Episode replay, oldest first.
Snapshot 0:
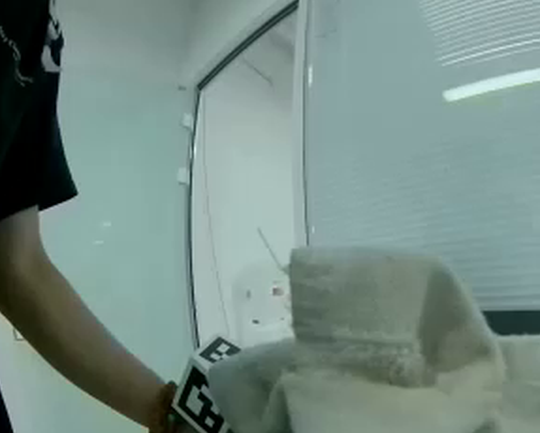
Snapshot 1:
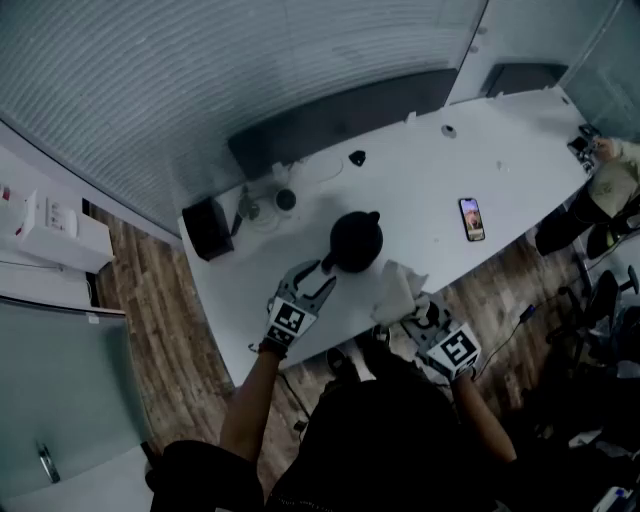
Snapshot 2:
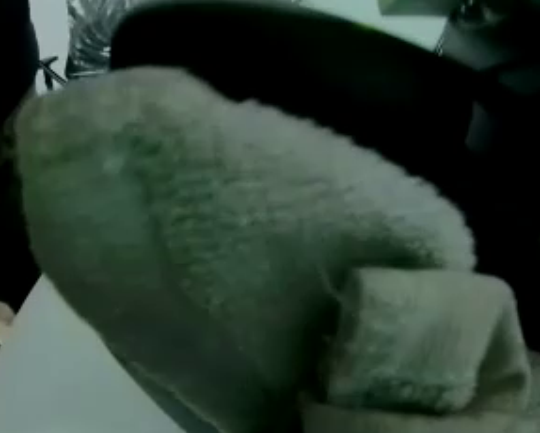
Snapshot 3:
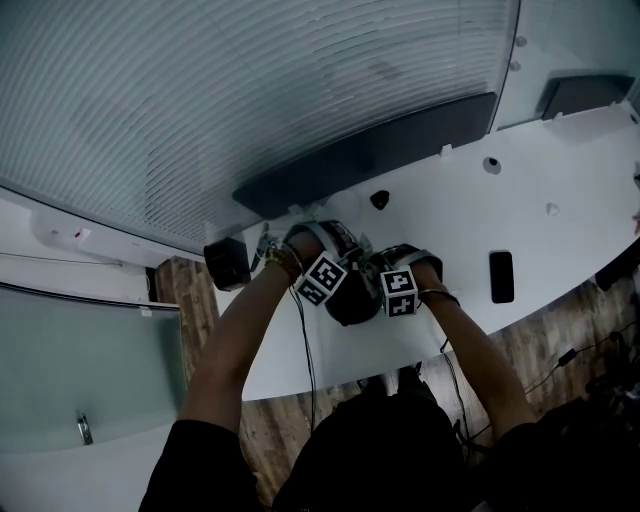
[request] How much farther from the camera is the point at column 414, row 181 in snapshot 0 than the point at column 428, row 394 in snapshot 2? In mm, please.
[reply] 655 mm
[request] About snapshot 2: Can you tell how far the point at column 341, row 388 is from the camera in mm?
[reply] 59 mm
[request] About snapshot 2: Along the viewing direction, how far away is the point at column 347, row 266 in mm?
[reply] 71 mm
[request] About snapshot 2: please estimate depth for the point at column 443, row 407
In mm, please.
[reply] 51 mm
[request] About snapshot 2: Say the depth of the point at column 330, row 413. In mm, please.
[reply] 60 mm
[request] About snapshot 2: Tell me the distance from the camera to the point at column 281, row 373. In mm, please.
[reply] 79 mm
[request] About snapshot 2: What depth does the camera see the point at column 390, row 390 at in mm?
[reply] 56 mm
